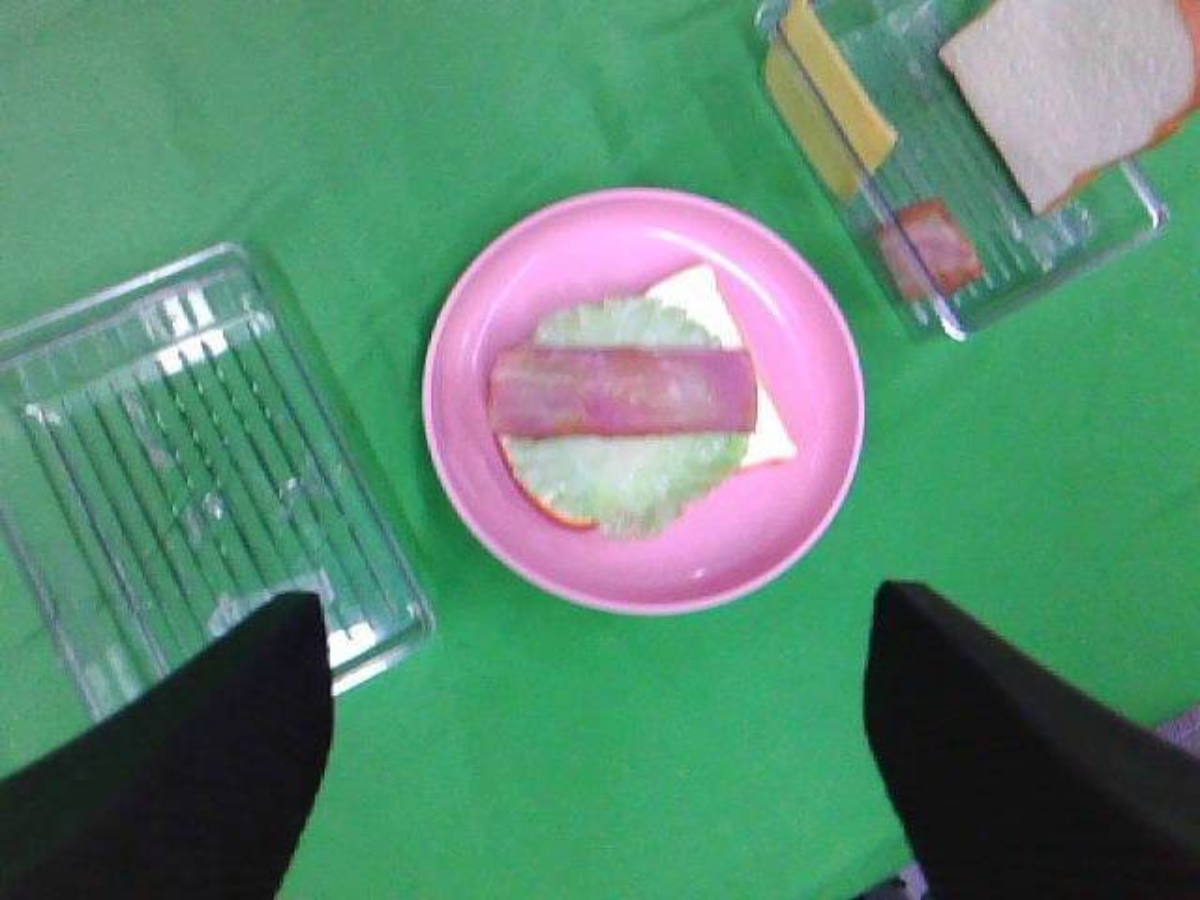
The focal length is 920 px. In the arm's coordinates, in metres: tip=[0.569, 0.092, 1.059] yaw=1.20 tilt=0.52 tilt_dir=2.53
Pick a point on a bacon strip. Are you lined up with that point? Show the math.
Bacon strip: pixel (552, 392)
Spot straight below the gripper: (487, 569)
Error right in the image ≈ 0.025 m
Error up in the image ≈ 0.081 m
Image right, in the arm's axes = (cos(yaw), sin(yaw)) = (cos(1.20), sin(1.20)) = (0.362, 0.932)
Image up, in the arm's axes = (-sin(yaw), cos(yaw)) = (-0.932, 0.362)
Move = error right × image right + error up × image up = 0.025 × (0.362, 0.932) + 0.081 × (-0.932, 0.362) = (-0.066, 0.053) m
New position = tip + move = (0.569, 0.092) + (-0.066, 0.053) = (0.503, 0.145) m
Distance to move = √((-0.066)² + 0.053²) = 0.085 m
Lined up (within 0.02 m)? 0.085 ≥ 0.02, so no
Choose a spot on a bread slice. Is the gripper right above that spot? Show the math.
Bread slice: pixel (1073, 83)
Spot straight below the gripper: (487, 569)
Error right in the image ≈ 0.270 m
Error up in the image ≈ 0.237 m
Image right, in the arm's axes = (cos(yaw), sin(yaw)) = (cos(1.20), sin(1.20)) = (0.362, 0.932)
Image up, in the arm's axes = (-sin(yaw), cos(yaw)) = (-0.932, 0.362)
Move = error right × image right + error up × image up = 0.270 × (0.362, 0.932) + 0.237 × (-0.932, 0.362) = (-0.123, 0.337) m
New position = tip + move = (0.569, 0.092) + (-0.123, 0.337) = (0.446, 0.429) m
Distance to move = √((-0.123)² + 0.337²) = 0.359 m
Lined up (within 0.02 m)? 0.359 ≥ 0.02, so no
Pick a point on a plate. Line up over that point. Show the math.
Plate: pixel (597, 244)
Spot straight below the gripper: (487, 569)
Error right in the image ≈ 0.049 m
Error up in the image ≈ 0.161 m
Image right, in the arm's axes = (cos(yaw), sin(yaw)) = (cos(1.20), sin(1.20)) = (0.362, 0.932)
Image up, in the arm's axes = (-sin(yaw), cos(yaw)) = (-0.932, 0.362)
Move = error right × image right + error up × image up = 0.049 × (0.362, 0.932) + 0.161 × (-0.932, 0.362) = (-0.132, 0.104) m
New position = tip + move = (0.569, 0.092) + (-0.132, 0.104) = (0.437, 0.196) m
Distance to move = √((-0.132)² + 0.104²) = 0.168 m
Lined up to begin with (within 0.02 m)? 0.168 ≥ 0.02, so no
